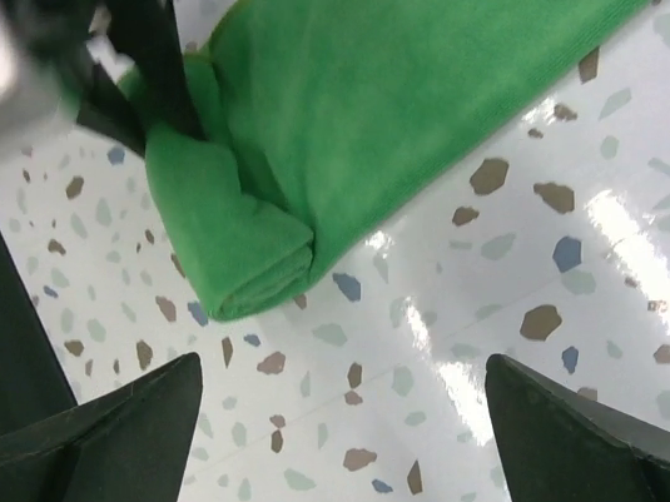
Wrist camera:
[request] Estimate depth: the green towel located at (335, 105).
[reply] 24.8 cm.
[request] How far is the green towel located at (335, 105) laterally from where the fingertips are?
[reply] 0.5 cm to the left.
